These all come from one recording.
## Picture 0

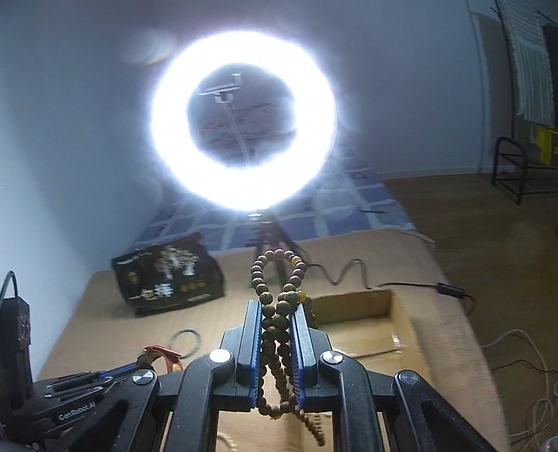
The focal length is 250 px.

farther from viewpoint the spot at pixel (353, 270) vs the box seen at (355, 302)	the spot at pixel (353, 270)
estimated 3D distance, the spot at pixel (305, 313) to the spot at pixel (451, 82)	1964 mm
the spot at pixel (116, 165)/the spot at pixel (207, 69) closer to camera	the spot at pixel (207, 69)
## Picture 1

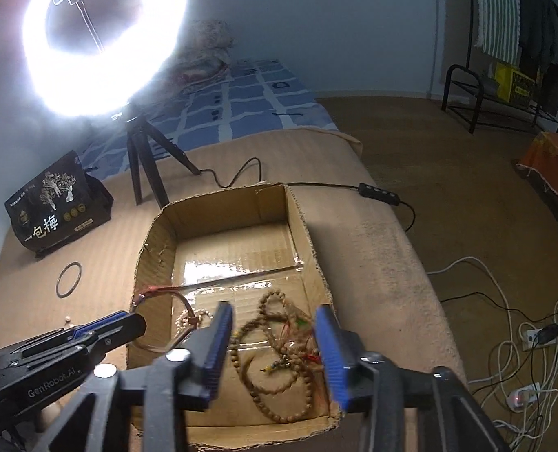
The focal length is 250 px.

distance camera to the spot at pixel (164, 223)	289 mm
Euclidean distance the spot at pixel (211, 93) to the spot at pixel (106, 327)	915 mm
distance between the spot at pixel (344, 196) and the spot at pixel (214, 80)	900 mm
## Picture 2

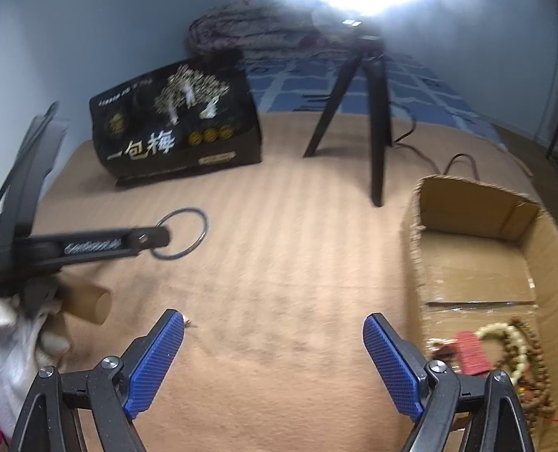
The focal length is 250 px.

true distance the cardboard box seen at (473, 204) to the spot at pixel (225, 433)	275 mm
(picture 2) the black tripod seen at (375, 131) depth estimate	229 mm
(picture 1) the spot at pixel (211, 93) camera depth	826 mm
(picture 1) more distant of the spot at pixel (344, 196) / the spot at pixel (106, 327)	the spot at pixel (344, 196)
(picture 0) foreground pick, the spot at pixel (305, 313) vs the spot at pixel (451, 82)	the spot at pixel (305, 313)
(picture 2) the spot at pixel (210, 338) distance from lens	173 mm
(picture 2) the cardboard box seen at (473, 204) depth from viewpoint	179 mm
